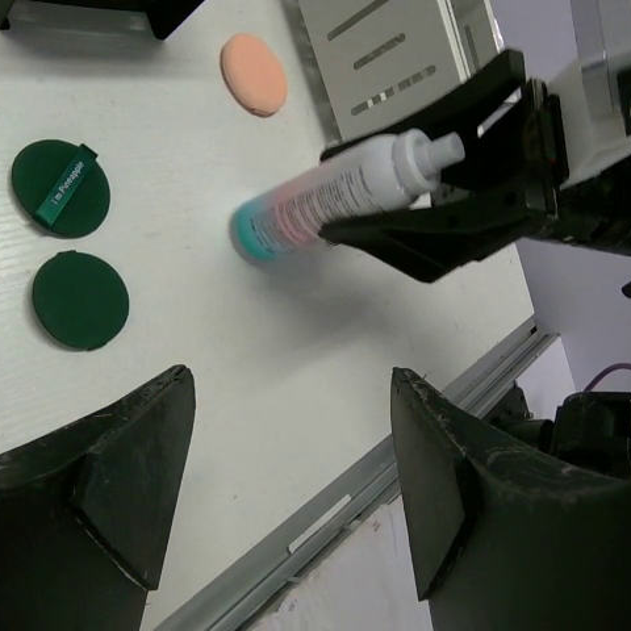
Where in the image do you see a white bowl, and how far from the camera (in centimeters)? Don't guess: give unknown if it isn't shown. unknown
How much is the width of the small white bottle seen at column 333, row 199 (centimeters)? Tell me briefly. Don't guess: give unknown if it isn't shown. Something like 3.8 cm.
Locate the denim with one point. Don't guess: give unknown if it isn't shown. unknown
